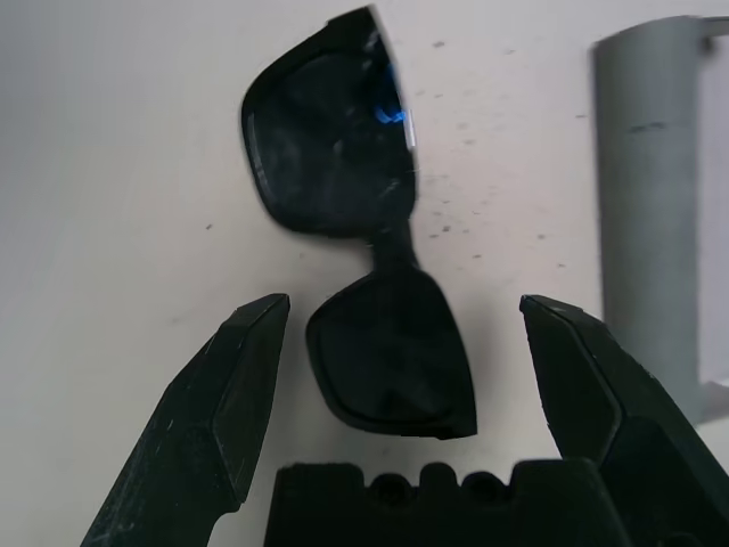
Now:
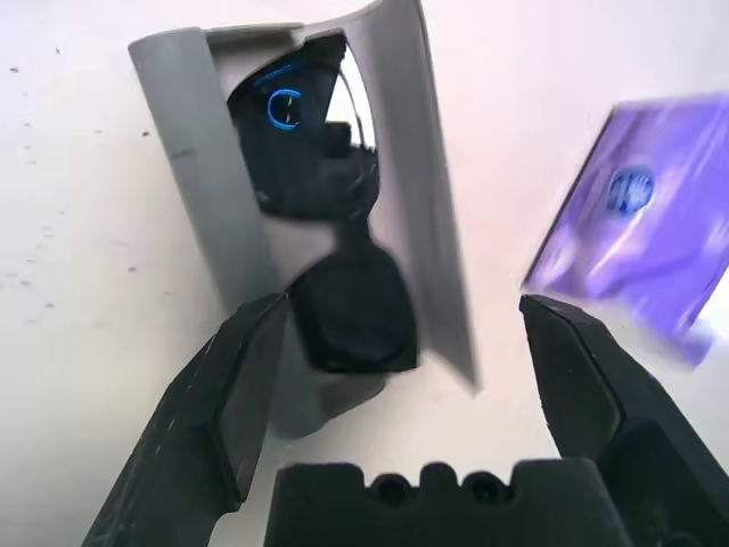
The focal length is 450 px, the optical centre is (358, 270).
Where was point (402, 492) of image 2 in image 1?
on the gripper
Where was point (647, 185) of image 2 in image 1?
out of view
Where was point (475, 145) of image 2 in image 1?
out of view
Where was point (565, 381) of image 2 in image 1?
on the gripper
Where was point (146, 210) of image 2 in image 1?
[564, 182]
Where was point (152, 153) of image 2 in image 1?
[582, 133]
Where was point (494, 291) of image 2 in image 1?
out of view
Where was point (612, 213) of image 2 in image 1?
out of view
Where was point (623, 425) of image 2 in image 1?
on the gripper
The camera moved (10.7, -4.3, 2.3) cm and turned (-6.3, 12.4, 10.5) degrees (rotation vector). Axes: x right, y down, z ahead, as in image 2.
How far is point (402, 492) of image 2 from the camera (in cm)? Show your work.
Match in image 1: it moves with the camera, so can't triangulate
Depth: about 6.0 cm
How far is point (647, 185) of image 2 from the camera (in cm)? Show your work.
Match in image 1: out of view, so can't triangulate
Depth: about 21.9 cm
